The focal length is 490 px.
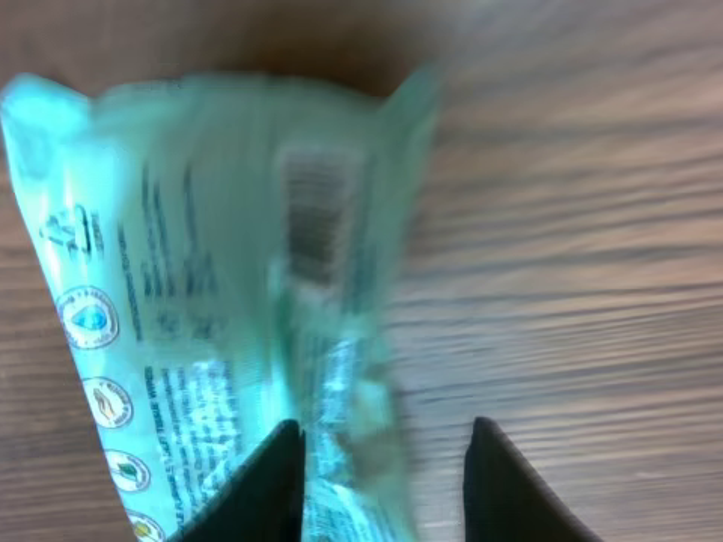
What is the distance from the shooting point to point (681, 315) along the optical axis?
0.413ft

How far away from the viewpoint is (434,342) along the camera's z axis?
0.13 meters

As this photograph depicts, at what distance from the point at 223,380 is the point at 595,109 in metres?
0.10

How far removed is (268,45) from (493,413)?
11.1 cm

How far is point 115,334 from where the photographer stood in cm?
11.3

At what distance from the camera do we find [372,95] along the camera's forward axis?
0.340 ft

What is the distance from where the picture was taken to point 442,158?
109mm

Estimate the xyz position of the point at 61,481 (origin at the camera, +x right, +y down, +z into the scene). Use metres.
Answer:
(-0.091, 0.064, 0.150)

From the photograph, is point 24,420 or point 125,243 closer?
point 125,243

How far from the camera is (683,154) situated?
10.8 cm

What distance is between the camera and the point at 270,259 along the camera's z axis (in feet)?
0.36

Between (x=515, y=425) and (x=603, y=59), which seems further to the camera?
(x=515, y=425)

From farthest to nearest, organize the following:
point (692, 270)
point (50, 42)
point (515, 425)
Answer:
point (515, 425)
point (692, 270)
point (50, 42)

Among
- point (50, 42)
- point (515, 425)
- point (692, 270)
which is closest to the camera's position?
point (50, 42)

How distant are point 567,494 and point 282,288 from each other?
0.12 meters

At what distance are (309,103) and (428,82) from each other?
2.5 cm

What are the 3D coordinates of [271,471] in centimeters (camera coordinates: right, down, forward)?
(-1.3, 2.8, 6.9)

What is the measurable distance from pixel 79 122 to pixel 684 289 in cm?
14.7

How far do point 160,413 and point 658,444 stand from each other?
5.62 inches

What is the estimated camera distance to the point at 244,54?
0.330 feet

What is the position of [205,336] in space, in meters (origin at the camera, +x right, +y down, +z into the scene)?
(-0.036, 0.015, 0.114)

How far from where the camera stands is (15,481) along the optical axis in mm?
150
